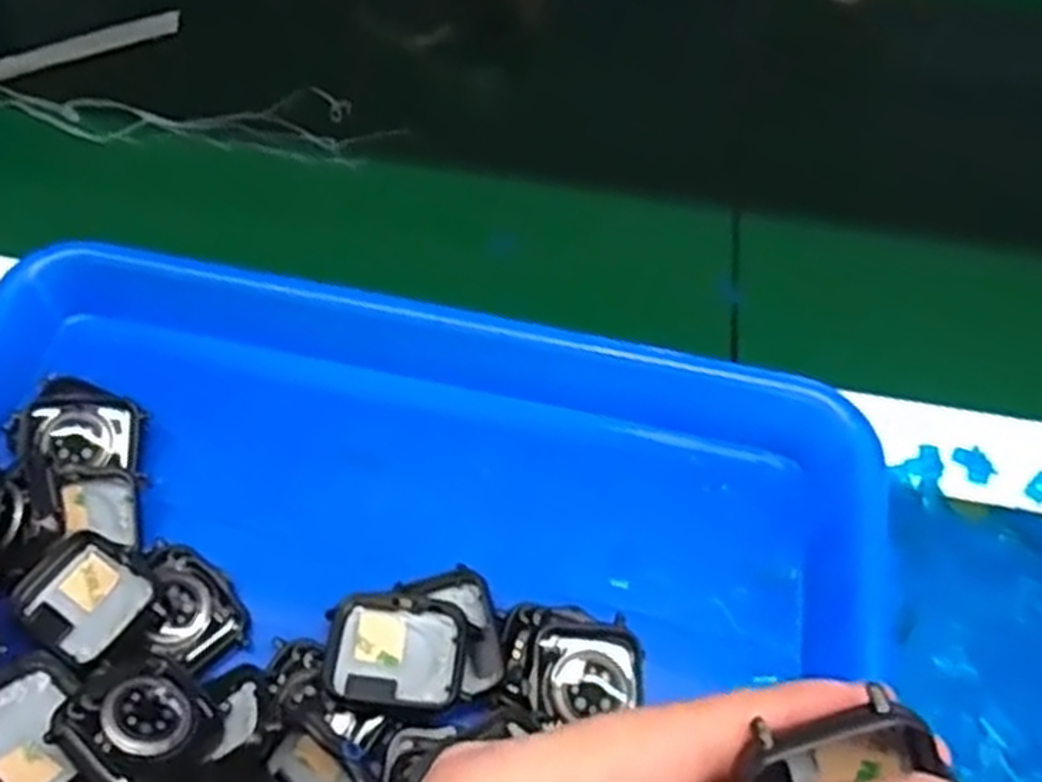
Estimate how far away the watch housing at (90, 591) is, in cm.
32.7
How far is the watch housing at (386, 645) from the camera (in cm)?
32.3
